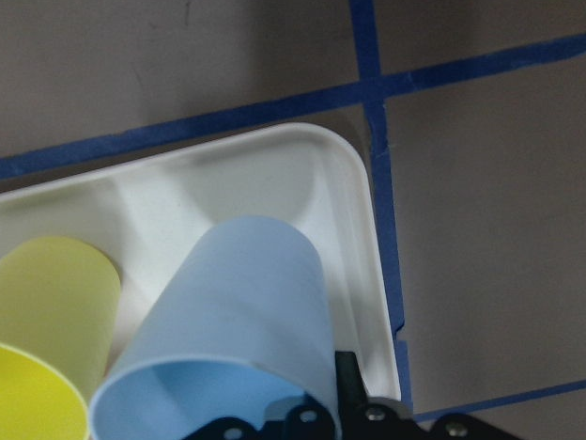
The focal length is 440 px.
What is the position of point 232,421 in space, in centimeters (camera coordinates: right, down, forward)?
(-1.5, 5.0, 10.7)

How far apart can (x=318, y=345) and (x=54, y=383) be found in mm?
140

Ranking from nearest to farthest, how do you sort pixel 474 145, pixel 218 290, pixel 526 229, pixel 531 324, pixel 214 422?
pixel 214 422 → pixel 218 290 → pixel 474 145 → pixel 526 229 → pixel 531 324

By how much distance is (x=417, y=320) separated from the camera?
26.9cm

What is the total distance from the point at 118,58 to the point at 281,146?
0.259 feet

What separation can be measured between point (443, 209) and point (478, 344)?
0.355 feet

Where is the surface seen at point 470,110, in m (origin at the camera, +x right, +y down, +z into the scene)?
(0.085, -0.052, 0.208)

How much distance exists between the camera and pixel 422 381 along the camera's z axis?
0.295 metres

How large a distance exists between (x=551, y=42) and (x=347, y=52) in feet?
0.306

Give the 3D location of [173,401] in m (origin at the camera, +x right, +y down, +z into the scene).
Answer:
(-0.043, 0.065, 0.155)

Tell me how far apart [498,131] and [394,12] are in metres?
0.078

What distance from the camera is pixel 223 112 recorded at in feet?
0.654

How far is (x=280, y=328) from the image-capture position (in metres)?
0.126

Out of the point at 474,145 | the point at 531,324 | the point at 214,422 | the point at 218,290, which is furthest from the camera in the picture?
the point at 531,324

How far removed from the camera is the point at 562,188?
232 millimetres

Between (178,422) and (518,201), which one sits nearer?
(178,422)

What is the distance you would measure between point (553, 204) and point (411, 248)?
0.262 feet

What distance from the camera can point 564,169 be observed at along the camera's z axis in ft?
0.744

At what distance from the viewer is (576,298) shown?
0.270m

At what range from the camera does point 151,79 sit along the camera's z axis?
0.624ft

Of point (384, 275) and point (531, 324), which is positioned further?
point (531, 324)

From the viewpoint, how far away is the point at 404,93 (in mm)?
202
